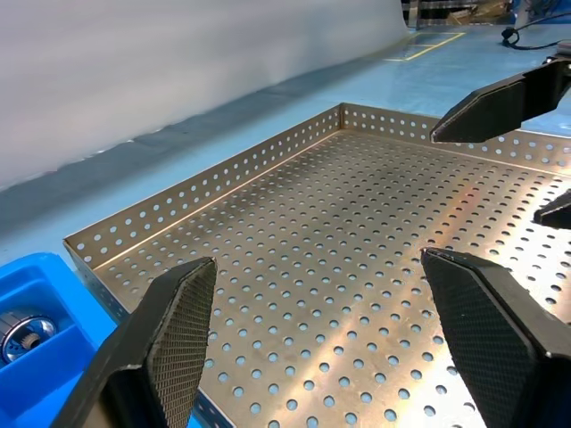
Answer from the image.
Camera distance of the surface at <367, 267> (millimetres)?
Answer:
The surface at <367, 267> sits about 288 millimeters away.
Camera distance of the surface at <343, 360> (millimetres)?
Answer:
The surface at <343, 360> sits about 223 millimeters away.
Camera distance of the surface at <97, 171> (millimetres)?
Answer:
The surface at <97, 171> sits about 510 millimeters away.
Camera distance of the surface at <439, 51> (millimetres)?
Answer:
The surface at <439, 51> sits about 877 millimeters away.
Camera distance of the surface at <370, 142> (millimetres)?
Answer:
The surface at <370, 142> sits about 485 millimeters away.
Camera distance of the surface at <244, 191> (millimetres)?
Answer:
The surface at <244, 191> sits about 411 millimeters away.
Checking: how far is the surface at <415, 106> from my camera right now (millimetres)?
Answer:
About 569 millimeters from the camera.
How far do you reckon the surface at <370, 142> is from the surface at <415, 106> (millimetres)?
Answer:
148 millimeters
